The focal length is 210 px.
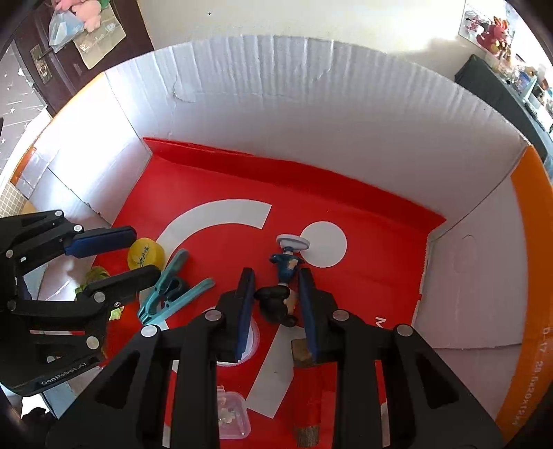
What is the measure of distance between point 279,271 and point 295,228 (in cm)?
3.7

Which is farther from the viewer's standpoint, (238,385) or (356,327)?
(238,385)

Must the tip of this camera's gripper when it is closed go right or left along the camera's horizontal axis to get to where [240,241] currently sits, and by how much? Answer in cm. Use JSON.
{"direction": "left", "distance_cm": 2.5}

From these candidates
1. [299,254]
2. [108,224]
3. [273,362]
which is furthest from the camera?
[108,224]

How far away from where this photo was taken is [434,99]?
0.059 meters

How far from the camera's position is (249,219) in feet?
0.493

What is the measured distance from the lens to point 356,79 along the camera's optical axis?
7.2 centimetres

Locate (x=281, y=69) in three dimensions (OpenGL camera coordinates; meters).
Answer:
(0.003, 0.071, -0.082)

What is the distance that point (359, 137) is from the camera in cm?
9.6

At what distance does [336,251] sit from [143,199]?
16.6cm

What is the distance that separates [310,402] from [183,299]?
0.098 meters

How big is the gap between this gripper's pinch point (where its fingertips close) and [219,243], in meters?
0.047

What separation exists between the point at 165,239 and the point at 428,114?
0.181 meters

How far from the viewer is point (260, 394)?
0.098 meters

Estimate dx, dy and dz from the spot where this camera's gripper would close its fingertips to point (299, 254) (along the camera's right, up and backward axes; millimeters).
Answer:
(15, 15, -8)

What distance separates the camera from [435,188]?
9.5 cm

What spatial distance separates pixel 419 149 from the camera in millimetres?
83

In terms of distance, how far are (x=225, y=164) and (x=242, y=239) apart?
5.8cm

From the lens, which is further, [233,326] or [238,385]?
[238,385]

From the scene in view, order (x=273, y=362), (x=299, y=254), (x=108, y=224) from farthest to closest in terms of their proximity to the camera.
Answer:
(x=108, y=224) > (x=299, y=254) > (x=273, y=362)

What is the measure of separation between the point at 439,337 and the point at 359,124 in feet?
0.406

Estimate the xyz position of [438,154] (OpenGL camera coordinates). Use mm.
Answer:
(80, 32, -78)

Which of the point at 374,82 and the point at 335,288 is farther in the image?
the point at 335,288

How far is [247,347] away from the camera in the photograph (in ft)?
0.347

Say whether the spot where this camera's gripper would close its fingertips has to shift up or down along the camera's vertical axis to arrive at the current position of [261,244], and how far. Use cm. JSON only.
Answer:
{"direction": "up", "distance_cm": 2.1}

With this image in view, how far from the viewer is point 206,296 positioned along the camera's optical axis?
129 mm

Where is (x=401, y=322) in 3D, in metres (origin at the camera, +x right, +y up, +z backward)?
(0.081, -0.066, -0.109)
